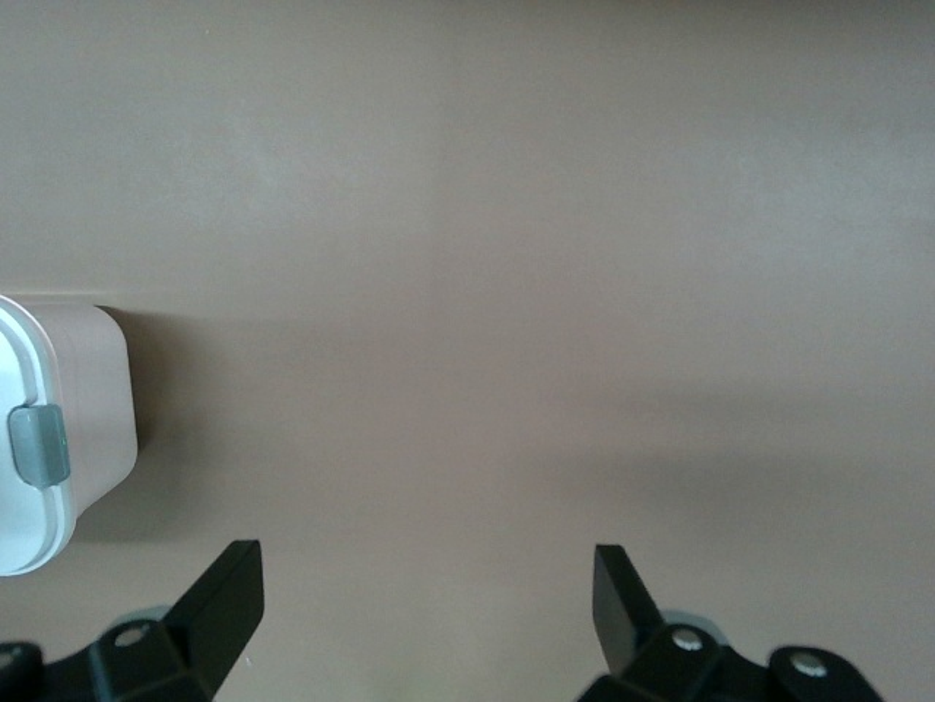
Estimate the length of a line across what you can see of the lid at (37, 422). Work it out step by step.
Actual span ≈ 20.5 cm
Endpoints: (37, 322), (37, 566)
Span in pixels = 566 - 322 = 244 px
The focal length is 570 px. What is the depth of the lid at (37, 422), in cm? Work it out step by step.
Depth = focal length * actual span / span in pixels = 570 * 20.5 / 244 = 47.9 cm
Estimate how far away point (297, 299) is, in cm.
57.5
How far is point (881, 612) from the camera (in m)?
0.609
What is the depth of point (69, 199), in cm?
56.5
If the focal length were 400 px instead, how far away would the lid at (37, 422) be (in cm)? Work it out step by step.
Depth = focal length * actual span / span in pixels = 400 * 20.5 / 244 = 33.6 cm
